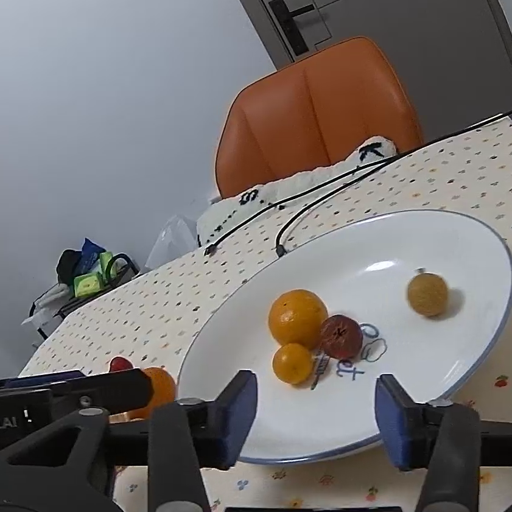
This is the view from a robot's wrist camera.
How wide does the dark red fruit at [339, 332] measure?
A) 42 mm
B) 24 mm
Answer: B
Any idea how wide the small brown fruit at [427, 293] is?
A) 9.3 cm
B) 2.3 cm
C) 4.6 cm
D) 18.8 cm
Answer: B
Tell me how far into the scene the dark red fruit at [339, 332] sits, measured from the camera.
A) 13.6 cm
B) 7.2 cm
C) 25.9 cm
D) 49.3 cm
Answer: C
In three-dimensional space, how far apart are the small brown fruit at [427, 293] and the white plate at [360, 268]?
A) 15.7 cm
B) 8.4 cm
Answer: B
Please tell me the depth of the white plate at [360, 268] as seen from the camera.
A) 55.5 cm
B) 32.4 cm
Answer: B
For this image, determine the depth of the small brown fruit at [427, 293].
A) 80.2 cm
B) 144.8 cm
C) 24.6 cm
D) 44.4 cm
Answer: C
